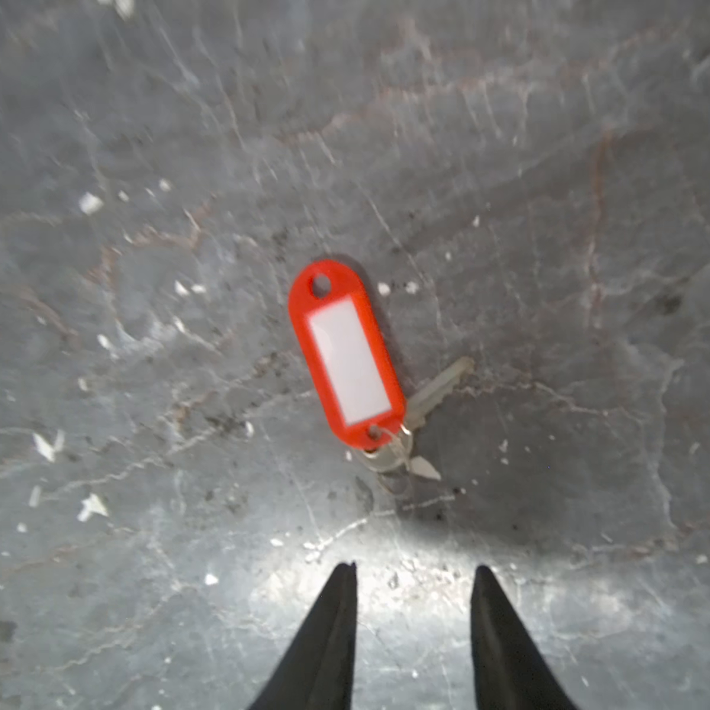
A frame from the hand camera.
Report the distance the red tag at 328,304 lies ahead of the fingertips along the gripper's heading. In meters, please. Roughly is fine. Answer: 0.04 metres in the pointing direction.
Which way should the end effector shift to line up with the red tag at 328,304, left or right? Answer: My answer: left.
